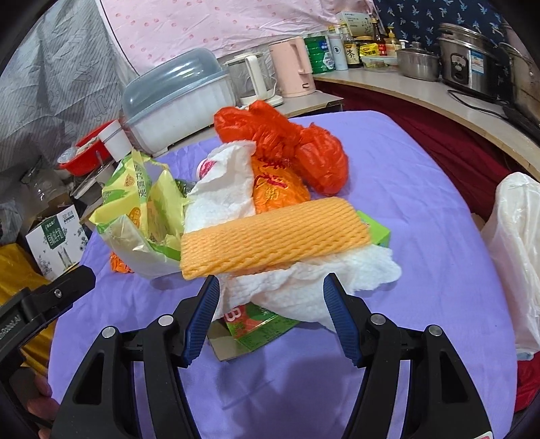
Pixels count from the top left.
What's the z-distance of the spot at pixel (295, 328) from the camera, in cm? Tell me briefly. Close to 15.1 cm.
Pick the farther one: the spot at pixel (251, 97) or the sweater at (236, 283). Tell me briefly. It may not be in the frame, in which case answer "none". none
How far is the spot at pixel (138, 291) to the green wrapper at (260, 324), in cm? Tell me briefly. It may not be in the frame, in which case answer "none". 17.4 cm or so.
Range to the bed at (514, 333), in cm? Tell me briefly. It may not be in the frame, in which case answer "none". none
